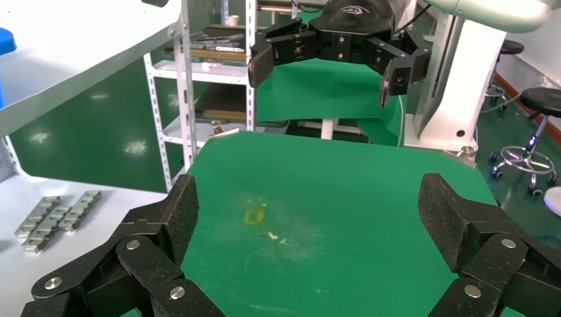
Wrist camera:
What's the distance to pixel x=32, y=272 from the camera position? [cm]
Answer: 61.0 centimetres, roughly.
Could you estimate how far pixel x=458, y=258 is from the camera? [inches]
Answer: About 4.9 inches from the camera.
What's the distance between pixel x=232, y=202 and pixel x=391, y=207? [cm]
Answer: approx 28.7 centimetres
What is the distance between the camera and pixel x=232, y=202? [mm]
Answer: Its depth is about 621 millimetres.
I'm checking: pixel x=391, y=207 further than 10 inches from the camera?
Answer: Yes.
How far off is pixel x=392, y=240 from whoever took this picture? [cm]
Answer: Depth: 56.7 centimetres.
